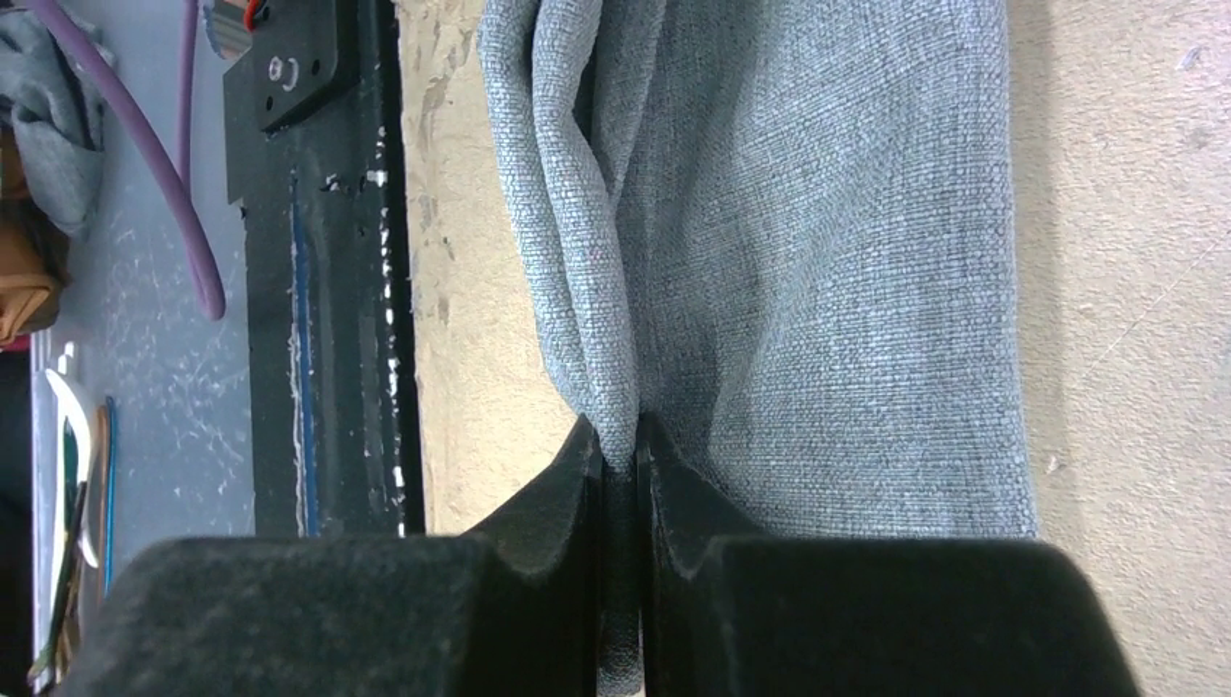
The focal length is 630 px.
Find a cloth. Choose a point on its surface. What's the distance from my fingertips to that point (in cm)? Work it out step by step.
Where the fingertips would meet: pixel (620, 423), depth ≈ 15.0 cm
Cloth: pixel (754, 145), depth ≈ 13.3 cm
Ahead = object depth - fingertip depth = 13.3 - 15.0 = -1.7 cm
Right of the fingertips ≈ 2.8 cm
Down from the fingertips ≈ -6.0 cm
Distance = √(ahead² + right² + down²) = √((-1.7)² + 2.8² + (-6.0)²) = 6.8 cm
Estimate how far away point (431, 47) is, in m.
0.218
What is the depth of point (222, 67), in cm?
31.5
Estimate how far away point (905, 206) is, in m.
0.113
